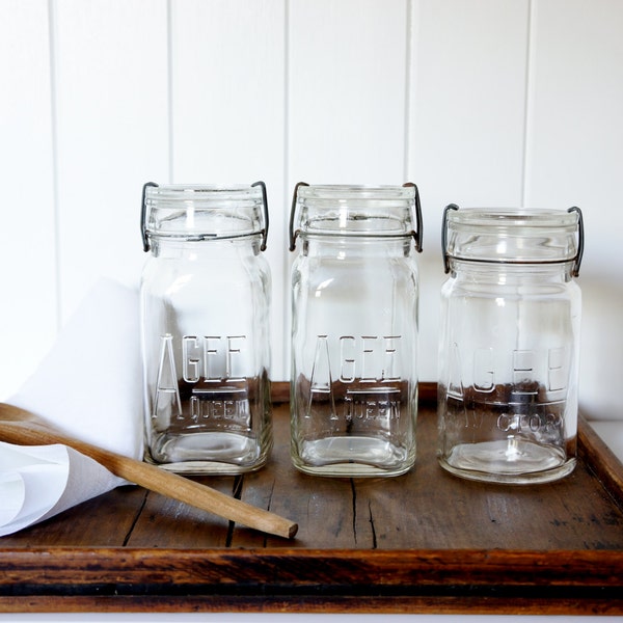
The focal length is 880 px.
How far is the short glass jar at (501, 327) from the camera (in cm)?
81.5
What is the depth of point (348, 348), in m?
0.814
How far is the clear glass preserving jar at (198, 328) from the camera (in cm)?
81.2
